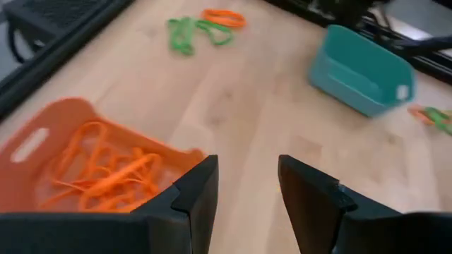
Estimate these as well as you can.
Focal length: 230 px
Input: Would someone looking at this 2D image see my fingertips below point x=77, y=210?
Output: No.
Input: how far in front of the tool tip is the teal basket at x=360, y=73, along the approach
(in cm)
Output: 32.5cm along the approach axis.
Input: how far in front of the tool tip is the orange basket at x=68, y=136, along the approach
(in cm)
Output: 10.8cm along the approach axis.
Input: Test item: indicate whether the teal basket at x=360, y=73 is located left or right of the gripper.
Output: Right, as far as I can tell.
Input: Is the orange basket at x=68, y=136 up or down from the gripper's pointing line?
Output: Shift down.
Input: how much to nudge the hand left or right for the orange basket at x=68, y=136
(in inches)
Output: Best guess: 6.6in left.
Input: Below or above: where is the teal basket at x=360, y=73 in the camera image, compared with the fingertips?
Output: In the camera image, the teal basket at x=360, y=73 is above the fingertips.
